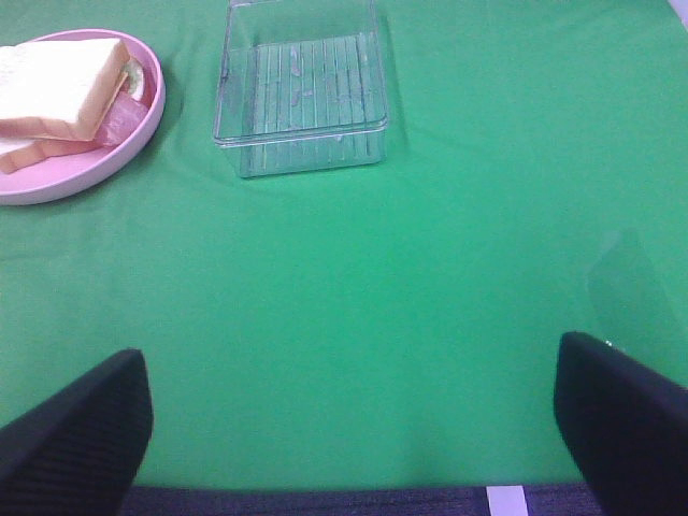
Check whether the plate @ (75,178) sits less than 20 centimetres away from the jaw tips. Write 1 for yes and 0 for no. 0
